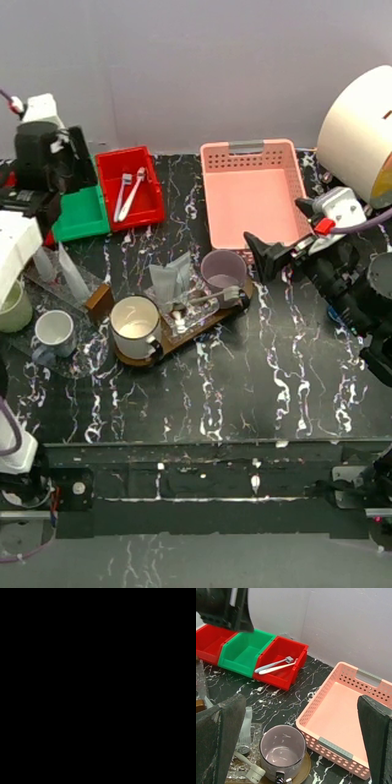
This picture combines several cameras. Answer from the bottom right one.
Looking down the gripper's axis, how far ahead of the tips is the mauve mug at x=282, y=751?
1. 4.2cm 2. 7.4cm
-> 2.
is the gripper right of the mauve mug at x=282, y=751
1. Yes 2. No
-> 1.
